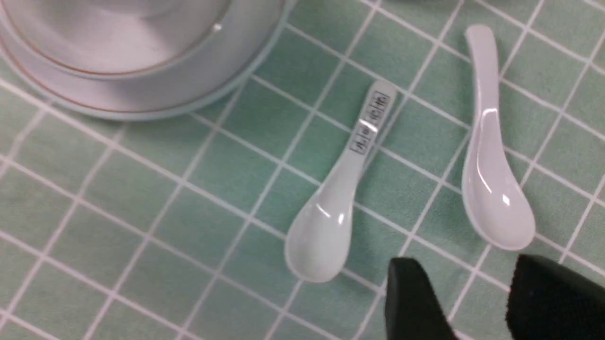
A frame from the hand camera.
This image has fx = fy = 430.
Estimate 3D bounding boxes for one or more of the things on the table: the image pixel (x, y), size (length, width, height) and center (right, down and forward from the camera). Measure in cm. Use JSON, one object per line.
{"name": "white ceramic spoon", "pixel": [317, 244], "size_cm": [13.0, 3.6, 2.5], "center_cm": [2.5, 0.3, 26.2]}
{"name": "white ceramic spoon", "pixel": [497, 208], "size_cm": [14.1, 3.7, 2.6], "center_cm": [11.3, -2.2, 26.9]}

